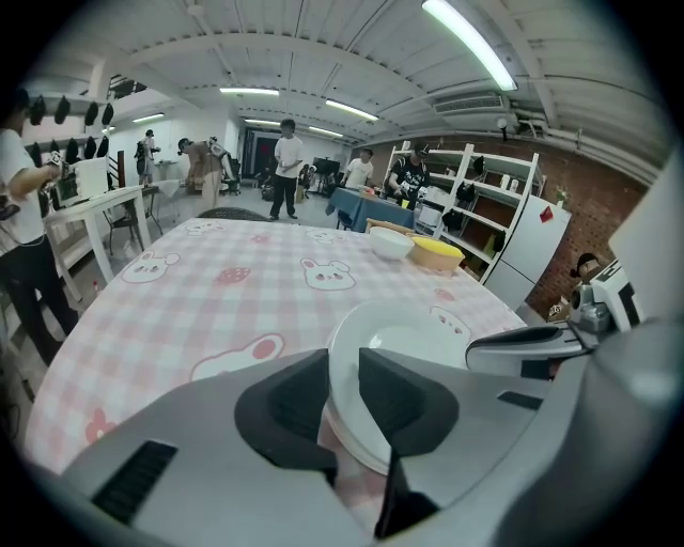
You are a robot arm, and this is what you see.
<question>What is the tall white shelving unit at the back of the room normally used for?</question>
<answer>Storing or displaying things</answer>
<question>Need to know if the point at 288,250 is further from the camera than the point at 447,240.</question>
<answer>No.</answer>
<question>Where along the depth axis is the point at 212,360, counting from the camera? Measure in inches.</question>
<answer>3.8</answer>
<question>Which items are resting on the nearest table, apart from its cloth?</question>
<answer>A white plate, a white bowl and a yellow container</answer>
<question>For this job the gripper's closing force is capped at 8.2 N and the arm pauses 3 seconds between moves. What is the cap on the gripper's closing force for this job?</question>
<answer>8.2 N</answer>
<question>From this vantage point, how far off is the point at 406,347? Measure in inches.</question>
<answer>5.1</answer>
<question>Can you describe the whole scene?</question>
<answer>A gripper reaches over a table covered with a pink and white checked cloth decorated with cartoon rabbits, with some tableware on it. Behind it is a large workshop-like room with several people, other tables, white shelving and a brick wall. Long strip lights hang from the pale ceiling.</answer>
